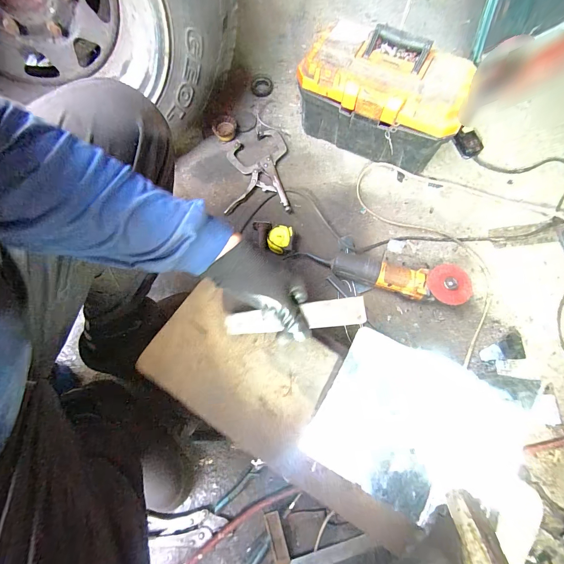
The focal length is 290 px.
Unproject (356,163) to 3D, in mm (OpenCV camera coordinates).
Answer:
(207, -331, 830)

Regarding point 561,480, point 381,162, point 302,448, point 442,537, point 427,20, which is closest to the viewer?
point 442,537

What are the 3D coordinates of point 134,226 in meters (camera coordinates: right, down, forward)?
(-0.150, -0.057, 0.299)

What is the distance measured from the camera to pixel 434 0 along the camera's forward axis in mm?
1133

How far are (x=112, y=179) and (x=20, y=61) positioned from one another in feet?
2.025

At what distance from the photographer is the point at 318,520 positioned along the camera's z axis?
566mm

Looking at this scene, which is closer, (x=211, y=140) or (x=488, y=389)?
(x=488, y=389)

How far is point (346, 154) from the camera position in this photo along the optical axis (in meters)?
0.848

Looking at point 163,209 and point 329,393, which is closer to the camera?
point 163,209

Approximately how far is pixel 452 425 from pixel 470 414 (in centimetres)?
2.7

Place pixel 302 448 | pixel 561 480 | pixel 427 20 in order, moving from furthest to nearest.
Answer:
pixel 427 20 → pixel 561 480 → pixel 302 448

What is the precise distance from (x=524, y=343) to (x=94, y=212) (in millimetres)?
834

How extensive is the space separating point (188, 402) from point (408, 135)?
71.2 centimetres

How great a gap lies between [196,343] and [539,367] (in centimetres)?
71.9

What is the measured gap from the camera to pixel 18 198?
0.822ft

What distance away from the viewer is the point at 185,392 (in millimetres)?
372

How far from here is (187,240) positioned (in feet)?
1.024

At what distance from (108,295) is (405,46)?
32.02 inches

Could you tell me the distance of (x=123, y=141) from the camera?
1.164 feet

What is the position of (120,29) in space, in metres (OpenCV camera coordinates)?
(-0.344, -0.537, 0.626)

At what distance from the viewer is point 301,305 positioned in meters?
0.377

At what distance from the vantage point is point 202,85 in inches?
26.84

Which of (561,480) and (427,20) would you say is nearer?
(561,480)
